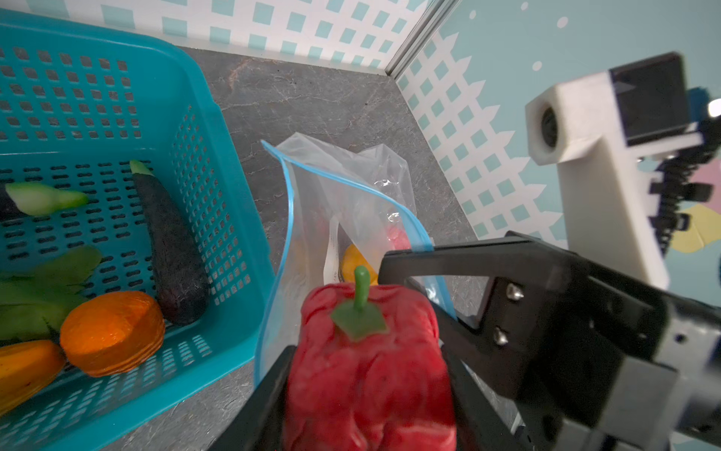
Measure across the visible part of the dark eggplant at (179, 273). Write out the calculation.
Real size ≈ 13.4 cm
Edge pixels: (161, 182), (190, 324)
Apparent size = √((190 − 161)² + (324 − 182)²) = 145 px
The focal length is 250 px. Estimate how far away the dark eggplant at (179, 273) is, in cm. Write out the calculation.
Distance = focal length × real size / apparent size = 250 × 13.4 / 145 = 23.1 cm
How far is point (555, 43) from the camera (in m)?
0.448
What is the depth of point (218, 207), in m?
0.221
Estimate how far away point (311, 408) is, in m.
0.068
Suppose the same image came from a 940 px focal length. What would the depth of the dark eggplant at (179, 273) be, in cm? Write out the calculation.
Distance = focal length × real size / apparent size = 940 × 13.4 / 145 = 86.9 cm
